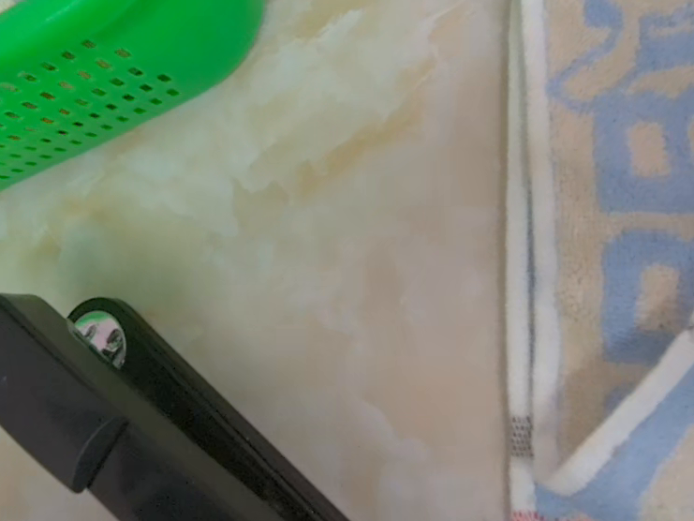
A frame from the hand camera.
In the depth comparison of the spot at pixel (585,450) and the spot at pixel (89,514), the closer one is the spot at pixel (585,450).
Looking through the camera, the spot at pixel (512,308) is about one hundred ninety-one millimetres away.
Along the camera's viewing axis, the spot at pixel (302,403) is two hundred four millimetres out.
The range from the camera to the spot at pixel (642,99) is one hundred ninety-three millimetres.
